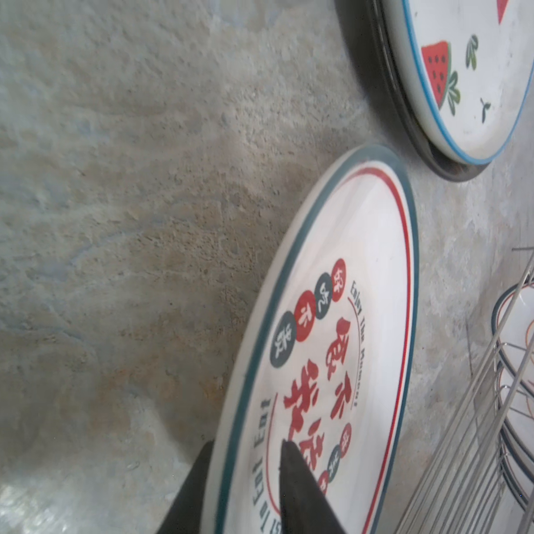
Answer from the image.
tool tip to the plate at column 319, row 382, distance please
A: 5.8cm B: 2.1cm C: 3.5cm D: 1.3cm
A
